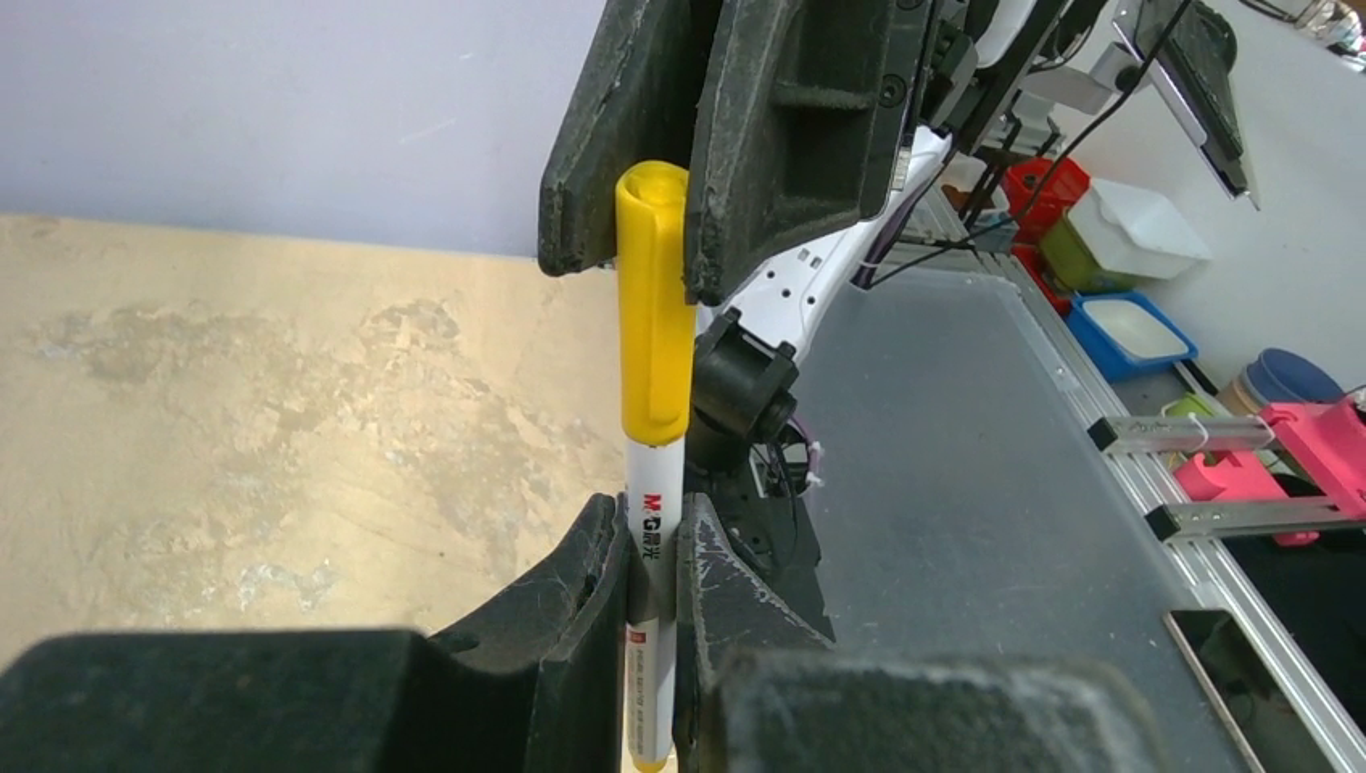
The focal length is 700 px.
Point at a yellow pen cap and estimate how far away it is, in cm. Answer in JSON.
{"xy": [651, 186], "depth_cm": 9.4}
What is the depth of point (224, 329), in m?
0.565
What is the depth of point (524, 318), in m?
0.667
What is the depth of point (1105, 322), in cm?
244.4
